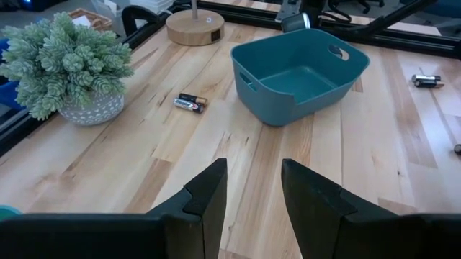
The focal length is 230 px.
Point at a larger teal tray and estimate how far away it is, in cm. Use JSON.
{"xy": [295, 78], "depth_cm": 45.6}
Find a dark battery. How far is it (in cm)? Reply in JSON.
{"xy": [421, 83], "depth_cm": 45.1}
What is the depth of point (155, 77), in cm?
44.8
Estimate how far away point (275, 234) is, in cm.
25.4
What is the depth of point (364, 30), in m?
0.557
